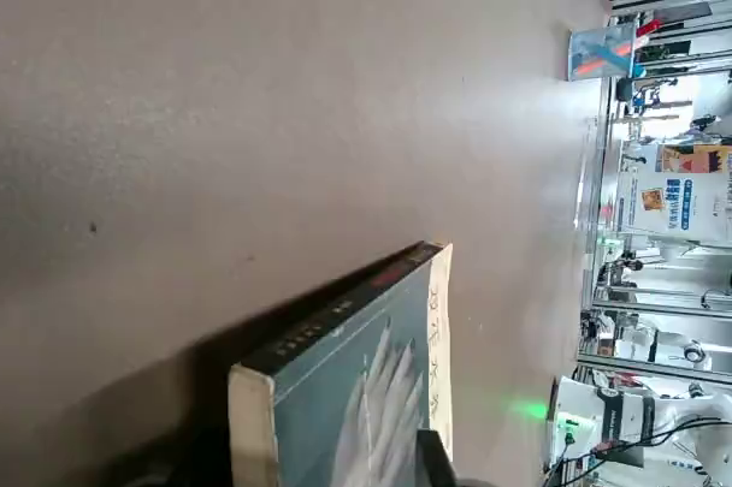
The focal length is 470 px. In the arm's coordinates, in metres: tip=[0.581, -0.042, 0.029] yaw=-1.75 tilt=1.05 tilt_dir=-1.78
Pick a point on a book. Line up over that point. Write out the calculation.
Book: at (331, 402)
Where the gripper would land: (324, 446)
Error right in the picture ~ -0.001 m
Error up in the picture ~ 0.016 m
Picture right, in the arm's axes = (cos(yaw), sin(yaw)) = (cos(-1.75), sin(-1.75)) = (-0.178, -0.984)
Picture up, in the arm's axes = (-sin(yaw), cos(yaw)) = (0.984, -0.178)
Move = error right * picture right + error up * picture up = -0.001 * (-0.178, -0.984) + 0.016 * (0.984, -0.178) = (0.016, -0.002) m
New position = tip + move = (0.581, -0.042) + (0.016, -0.002) = (0.597, -0.044) m
Distance to move = sqrt(0.016**2 + (-0.002)**2) = 0.016 m
Lined up before moving (within 0.02 m)? 0.016 < 0.02, so yes
